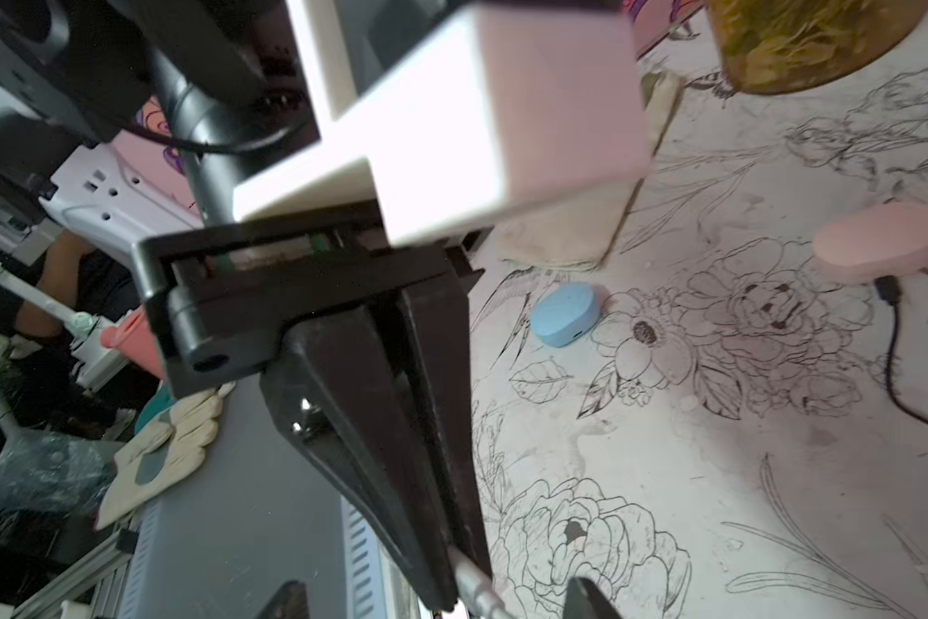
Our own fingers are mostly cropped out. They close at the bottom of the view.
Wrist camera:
how far forward must the claw go to be level with the small light-blue rounded case seen at (566, 313)
(Unit: cm)
30.2
Sideways move to line up with the small light-blue rounded case seen at (566, 313), please. (Unit: cm)
10.9 to the right
